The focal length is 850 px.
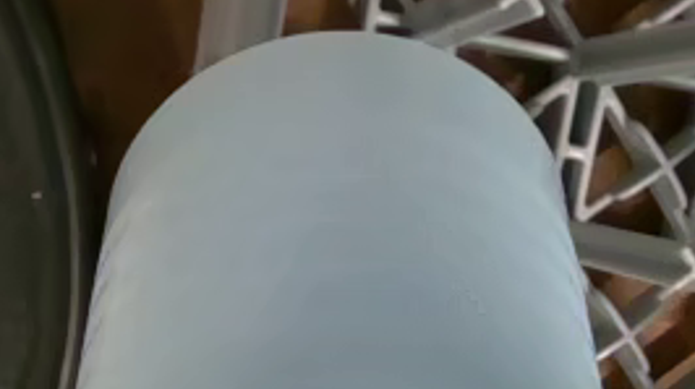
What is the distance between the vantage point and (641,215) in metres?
0.278

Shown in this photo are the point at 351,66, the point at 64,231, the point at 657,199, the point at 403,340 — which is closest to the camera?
the point at 403,340

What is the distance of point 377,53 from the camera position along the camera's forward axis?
0.352 feet

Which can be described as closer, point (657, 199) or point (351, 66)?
point (351, 66)

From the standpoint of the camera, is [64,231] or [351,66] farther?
[64,231]

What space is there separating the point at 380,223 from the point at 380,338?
14 mm

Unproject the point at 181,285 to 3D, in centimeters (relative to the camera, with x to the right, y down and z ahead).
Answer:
(-1.7, 1.0, 8.6)

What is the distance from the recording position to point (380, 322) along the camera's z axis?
0.079 meters

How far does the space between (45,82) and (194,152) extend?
0.531ft

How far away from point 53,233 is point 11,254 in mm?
14

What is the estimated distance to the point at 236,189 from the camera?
0.092m

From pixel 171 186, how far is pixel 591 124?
0.194 m

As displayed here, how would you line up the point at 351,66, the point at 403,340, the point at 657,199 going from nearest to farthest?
the point at 403,340 → the point at 351,66 → the point at 657,199

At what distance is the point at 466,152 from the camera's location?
0.327 feet

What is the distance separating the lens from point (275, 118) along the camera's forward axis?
99 mm

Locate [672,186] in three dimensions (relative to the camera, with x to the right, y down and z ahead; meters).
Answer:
(0.100, -0.002, 0.266)

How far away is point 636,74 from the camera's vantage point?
0.805 ft

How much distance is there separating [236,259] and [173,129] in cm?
2.7

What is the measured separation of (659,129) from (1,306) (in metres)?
0.215

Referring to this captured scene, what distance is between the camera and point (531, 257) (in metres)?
0.094

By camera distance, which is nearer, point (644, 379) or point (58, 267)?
point (58, 267)

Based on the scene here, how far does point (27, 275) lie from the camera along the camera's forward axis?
25.3 cm

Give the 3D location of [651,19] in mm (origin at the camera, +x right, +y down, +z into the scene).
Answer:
(92, -52, 268)
